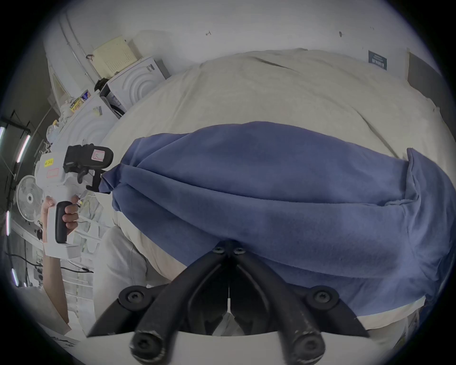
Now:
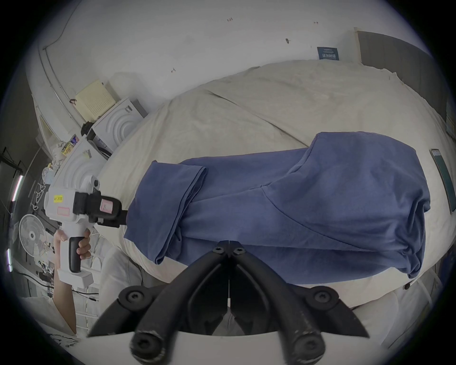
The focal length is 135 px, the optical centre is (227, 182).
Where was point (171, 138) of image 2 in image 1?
[211, 95]
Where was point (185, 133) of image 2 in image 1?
[234, 91]
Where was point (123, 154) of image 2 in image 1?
[139, 112]
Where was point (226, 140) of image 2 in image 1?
[306, 113]
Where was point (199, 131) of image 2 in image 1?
[258, 92]
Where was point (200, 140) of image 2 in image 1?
[263, 104]
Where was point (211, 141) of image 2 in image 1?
[282, 108]
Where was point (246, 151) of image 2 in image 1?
[338, 137]
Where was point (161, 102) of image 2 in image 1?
[188, 65]
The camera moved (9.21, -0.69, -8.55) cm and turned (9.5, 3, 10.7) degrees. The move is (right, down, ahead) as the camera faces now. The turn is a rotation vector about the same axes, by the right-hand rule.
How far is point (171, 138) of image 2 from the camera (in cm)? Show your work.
Match in image 1: (211, 95)
Lens distortion: too large to triangulate
Depth ≈ 38.6 cm
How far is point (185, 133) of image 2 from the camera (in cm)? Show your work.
Match in image 1: (234, 91)
Lens distortion: too large to triangulate
Depth ≈ 36.6 cm
